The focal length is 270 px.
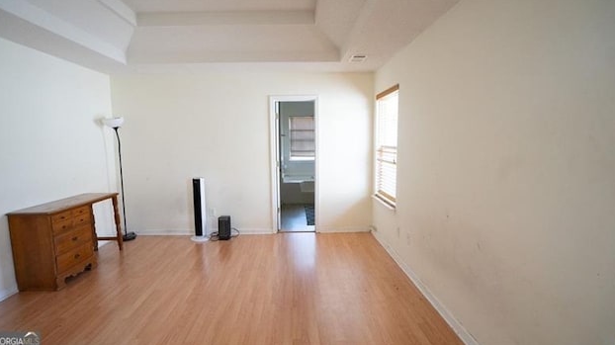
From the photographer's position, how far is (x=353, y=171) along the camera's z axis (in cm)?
417

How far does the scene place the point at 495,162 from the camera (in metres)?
1.60

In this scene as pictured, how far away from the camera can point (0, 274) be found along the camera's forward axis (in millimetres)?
2436

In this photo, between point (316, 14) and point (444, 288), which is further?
point (316, 14)

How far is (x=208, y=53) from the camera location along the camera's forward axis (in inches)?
130

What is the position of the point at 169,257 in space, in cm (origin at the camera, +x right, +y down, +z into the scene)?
(-173, 106, 336)

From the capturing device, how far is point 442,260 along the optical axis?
2.21 meters

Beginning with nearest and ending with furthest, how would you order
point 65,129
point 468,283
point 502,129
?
point 502,129, point 468,283, point 65,129

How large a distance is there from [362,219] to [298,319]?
2.34 meters

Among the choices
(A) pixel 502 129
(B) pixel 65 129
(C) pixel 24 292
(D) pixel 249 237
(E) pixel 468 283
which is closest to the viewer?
(A) pixel 502 129

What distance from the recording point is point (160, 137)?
4.03 metres

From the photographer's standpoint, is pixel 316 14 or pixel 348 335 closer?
pixel 348 335

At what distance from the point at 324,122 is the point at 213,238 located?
241 cm

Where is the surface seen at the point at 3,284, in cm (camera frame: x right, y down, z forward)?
(-281, 103, 246)

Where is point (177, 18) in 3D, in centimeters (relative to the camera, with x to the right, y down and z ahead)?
(-145, -172, 298)

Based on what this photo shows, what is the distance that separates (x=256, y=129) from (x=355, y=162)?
5.19 ft

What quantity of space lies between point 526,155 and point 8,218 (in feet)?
13.3

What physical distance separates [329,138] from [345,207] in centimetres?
109

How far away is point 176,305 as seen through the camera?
2344mm

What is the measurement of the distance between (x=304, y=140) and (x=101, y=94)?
13.2ft

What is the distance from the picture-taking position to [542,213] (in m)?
1.31

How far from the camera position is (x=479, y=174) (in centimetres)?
175

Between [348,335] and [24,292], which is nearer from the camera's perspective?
[348,335]
